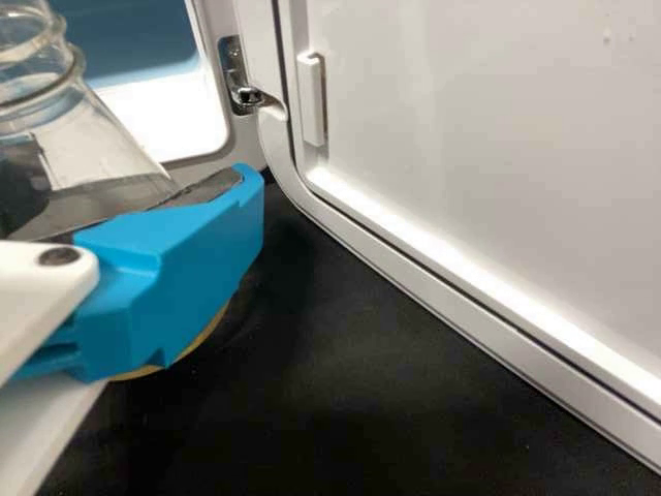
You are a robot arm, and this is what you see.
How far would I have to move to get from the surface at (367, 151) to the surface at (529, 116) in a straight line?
Close to 6.6 centimeters.
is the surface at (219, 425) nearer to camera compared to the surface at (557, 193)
No.
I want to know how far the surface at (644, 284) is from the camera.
Close to 11.5 centimeters.
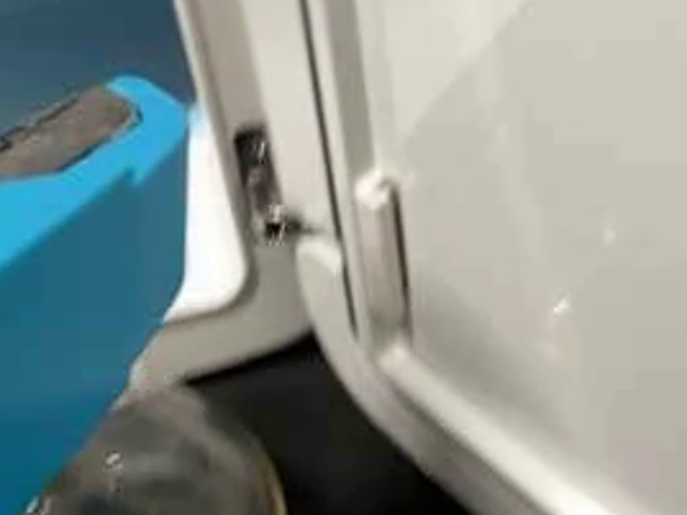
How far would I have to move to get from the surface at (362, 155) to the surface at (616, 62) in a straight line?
Close to 7.9 centimeters.
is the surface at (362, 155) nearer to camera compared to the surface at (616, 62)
No.
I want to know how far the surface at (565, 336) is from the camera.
Close to 20.8 centimeters.
